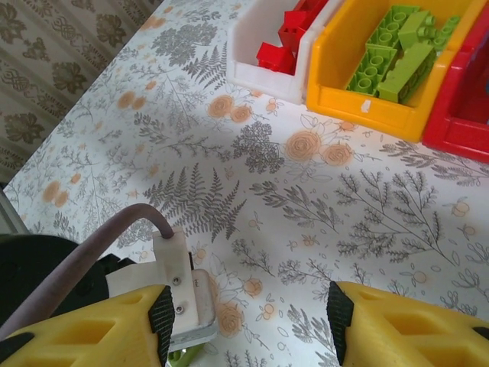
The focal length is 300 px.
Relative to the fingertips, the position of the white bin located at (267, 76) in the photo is higher.
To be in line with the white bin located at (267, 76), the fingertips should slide 2.6 centimeters to the right.
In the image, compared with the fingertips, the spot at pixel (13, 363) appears lower.
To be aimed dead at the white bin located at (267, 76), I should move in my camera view up.
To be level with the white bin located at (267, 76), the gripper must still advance 30.2 centimeters.
